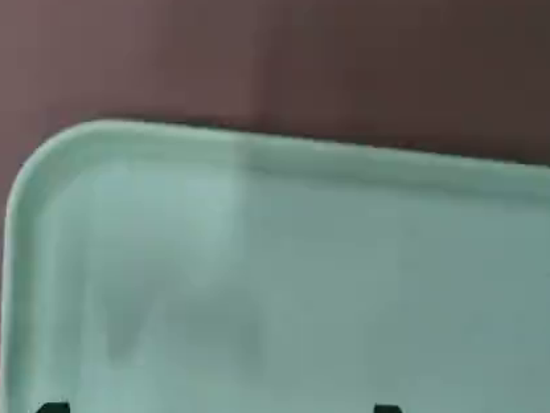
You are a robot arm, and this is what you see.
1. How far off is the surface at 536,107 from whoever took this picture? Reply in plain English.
The depth of the surface at 536,107 is 7.0 in.
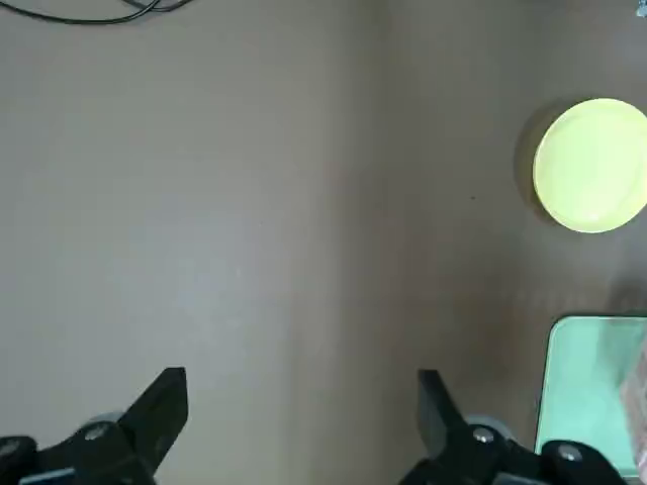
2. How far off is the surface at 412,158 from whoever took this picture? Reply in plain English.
The depth of the surface at 412,158 is 21.6 in.
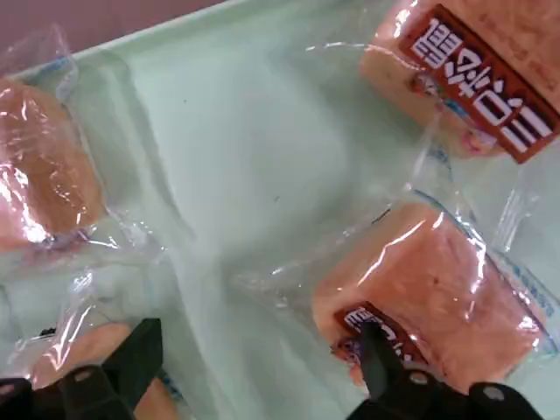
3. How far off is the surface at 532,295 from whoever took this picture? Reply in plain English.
The depth of the surface at 532,295 is 6.8 in.
